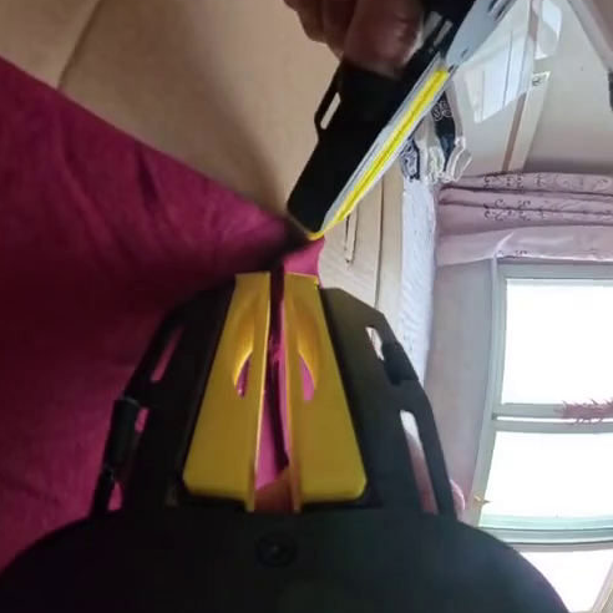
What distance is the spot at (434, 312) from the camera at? approximately 120.0 in
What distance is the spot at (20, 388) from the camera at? approximately 4.6 in
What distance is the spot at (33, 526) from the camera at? approximately 4.4 in
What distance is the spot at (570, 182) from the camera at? approximately 98.5 in
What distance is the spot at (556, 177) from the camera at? approximately 99.9 in
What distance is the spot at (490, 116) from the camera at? approximately 79.4 in
